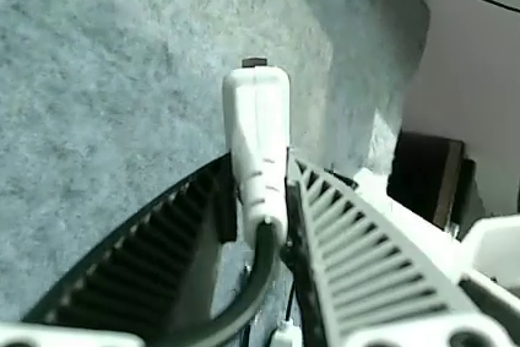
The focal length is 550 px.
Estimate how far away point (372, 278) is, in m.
0.089
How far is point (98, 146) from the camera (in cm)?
24.6
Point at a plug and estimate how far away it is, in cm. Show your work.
Location: (255, 126)
Edges: (231, 155), (287, 155)
Span in pixels = 287 - 231 = 56 px
Real span ≈ 1.2 cm
Distance from the camera = focal length * real span / span in pixels = 550 * 1.2 / 56 = 11.8 cm
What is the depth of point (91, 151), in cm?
24.2
